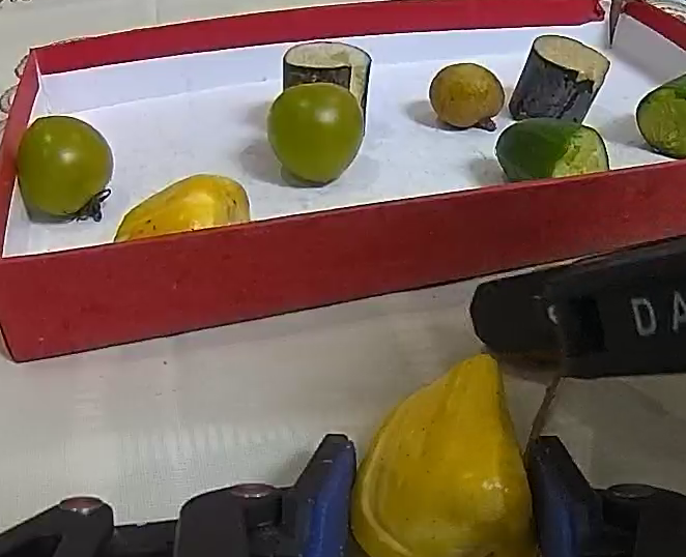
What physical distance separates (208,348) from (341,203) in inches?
3.28

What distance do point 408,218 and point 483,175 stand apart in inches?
3.45

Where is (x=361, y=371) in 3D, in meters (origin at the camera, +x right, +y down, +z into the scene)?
(0.004, 0.024, 0.200)

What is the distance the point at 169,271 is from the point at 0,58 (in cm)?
31.2

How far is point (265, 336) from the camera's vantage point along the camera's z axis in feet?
0.698

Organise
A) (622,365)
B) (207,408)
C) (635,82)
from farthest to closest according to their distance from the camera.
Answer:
(635,82), (207,408), (622,365)

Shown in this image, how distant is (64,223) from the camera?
10.35 inches

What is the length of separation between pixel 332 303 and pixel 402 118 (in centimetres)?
13.4

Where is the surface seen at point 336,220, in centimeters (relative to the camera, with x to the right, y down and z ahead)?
(-0.2, -1.5, 20.3)

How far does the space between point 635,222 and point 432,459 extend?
0.141 meters

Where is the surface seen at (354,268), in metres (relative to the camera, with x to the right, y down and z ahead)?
(0.003, -0.003, 0.216)

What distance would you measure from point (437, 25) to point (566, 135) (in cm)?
15.4

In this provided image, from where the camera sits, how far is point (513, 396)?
0.614ft

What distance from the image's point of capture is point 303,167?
269 millimetres

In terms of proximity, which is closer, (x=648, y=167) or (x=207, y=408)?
(x=207, y=408)

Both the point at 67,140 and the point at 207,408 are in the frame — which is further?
the point at 67,140

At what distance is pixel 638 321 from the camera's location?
109 millimetres

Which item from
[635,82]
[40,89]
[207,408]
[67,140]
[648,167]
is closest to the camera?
[207,408]

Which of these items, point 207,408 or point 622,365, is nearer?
point 622,365

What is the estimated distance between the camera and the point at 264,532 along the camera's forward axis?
101mm

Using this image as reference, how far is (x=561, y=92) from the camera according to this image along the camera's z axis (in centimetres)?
31.1

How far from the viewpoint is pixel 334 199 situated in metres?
0.271

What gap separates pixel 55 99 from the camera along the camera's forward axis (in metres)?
0.338
